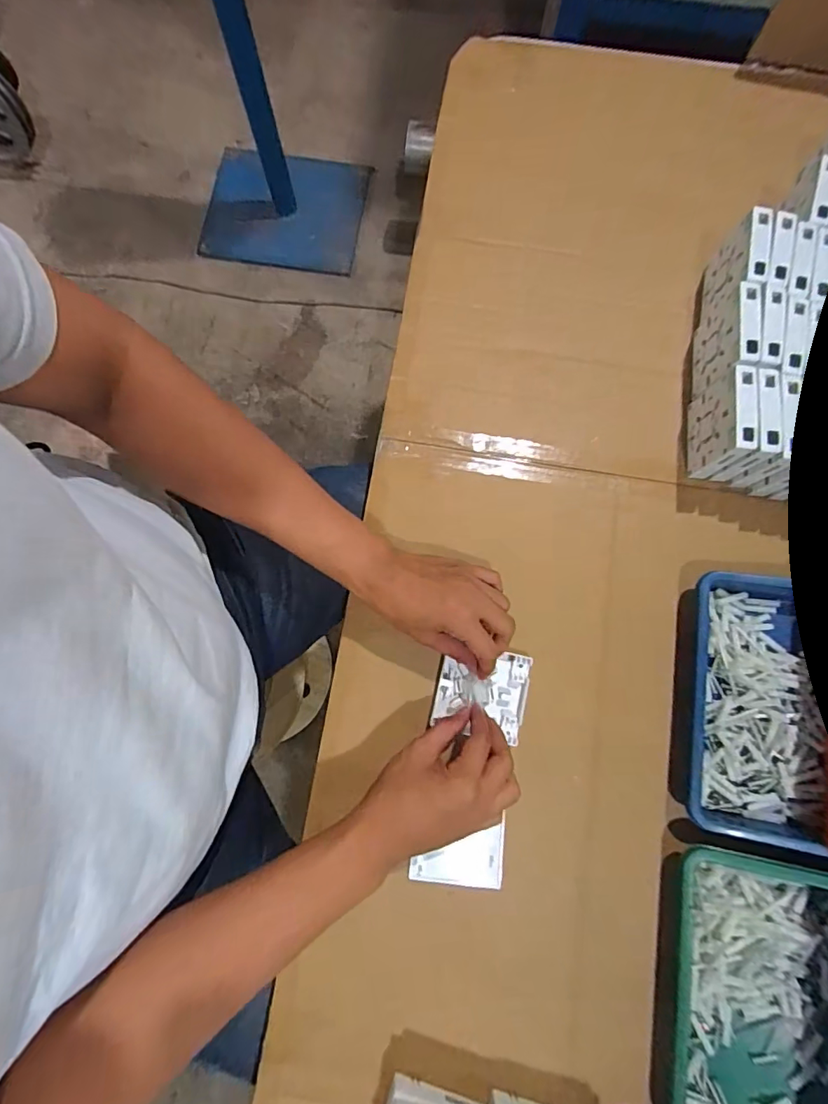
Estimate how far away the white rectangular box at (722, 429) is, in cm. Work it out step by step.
Opposite edges: (729, 368), (728, 477)
Real span ≈ 11.3 cm
Apparent span = sqrt((729 - 728)^2 + (477 - 368)^2) = 109 px
Focal length ≈ 490 px
Depth = focal length * real span / apparent span = 490 * 11.3 / 109 = 50.8 cm
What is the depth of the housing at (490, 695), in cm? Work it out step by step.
Opposite edges: (527, 656), (509, 746)
Real span ≈ 9.1 cm
Apparent span = sqrt((527 - 509)^2 + (746 - 656)^2) = 92 px
Depth = focal length * real span / apparent span = 490 * 9.1 / 92 = 48.5 cm
